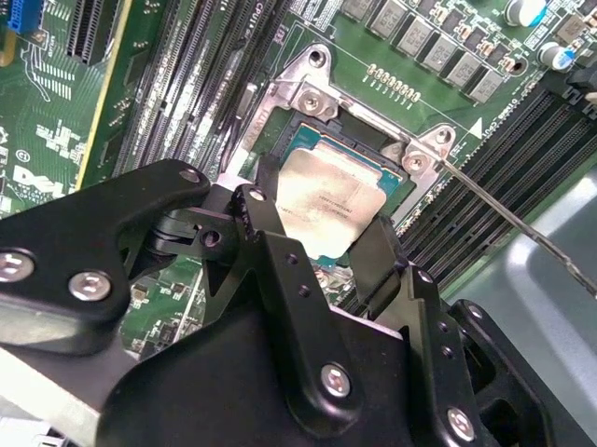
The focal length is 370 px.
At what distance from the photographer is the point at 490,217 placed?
16.0cm

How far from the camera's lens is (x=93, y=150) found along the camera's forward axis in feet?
0.366

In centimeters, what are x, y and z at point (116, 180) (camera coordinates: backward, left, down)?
(-8.7, 4.3, -1.0)

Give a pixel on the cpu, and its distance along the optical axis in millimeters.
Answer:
(328, 194), 144 millimeters

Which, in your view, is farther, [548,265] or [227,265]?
[548,265]

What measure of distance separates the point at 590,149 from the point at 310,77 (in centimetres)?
11.2

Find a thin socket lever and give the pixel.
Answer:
(509, 212)

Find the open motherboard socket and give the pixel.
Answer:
(308, 92)

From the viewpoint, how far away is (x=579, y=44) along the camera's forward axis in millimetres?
122

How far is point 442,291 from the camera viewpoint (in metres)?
0.186

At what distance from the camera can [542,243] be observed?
102 millimetres

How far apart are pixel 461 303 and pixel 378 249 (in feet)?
0.115

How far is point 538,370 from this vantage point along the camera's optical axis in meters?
0.138

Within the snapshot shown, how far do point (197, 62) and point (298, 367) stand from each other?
0.351 ft

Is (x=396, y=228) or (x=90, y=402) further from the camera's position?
(x=396, y=228)

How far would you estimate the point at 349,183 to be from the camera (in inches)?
5.60

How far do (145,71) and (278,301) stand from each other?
98 mm

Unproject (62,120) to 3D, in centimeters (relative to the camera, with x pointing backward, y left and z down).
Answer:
(-13.7, 8.8, -3.8)

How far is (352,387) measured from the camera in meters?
0.062
